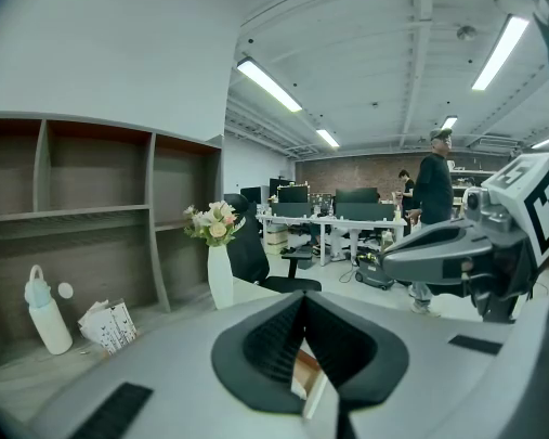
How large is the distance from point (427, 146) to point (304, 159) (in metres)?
4.012

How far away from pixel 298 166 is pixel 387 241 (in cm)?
418.8

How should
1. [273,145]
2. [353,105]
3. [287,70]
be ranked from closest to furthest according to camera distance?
[287,70], [353,105], [273,145]

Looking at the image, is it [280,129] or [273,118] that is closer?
[273,118]

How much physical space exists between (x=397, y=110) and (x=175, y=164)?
3.817m

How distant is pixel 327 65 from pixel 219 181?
234.8cm

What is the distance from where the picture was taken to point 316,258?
2.979m

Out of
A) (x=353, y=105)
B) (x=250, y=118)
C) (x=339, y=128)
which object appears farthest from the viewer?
(x=339, y=128)

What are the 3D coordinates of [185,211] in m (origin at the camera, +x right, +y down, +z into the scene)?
(-0.261, -0.020, 0.459)

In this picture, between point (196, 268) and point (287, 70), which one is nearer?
point (196, 268)

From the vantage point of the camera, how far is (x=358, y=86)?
1892 millimetres

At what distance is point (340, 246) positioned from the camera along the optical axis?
286.4 cm

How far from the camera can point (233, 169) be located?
4.111 metres

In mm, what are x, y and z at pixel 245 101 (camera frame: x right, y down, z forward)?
(-594, -2131, 2558)

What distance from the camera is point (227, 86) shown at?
0.695 meters

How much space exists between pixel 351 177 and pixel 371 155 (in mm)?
964

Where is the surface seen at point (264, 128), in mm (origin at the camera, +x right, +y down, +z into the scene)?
(-297, -2302, 3798)

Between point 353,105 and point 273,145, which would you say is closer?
point 353,105

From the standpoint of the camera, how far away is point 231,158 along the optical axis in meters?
4.027

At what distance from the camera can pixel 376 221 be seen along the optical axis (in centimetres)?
194.9

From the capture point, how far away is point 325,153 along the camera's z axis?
4910 millimetres

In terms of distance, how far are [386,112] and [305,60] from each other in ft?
6.892

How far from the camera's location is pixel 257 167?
473.2 centimetres
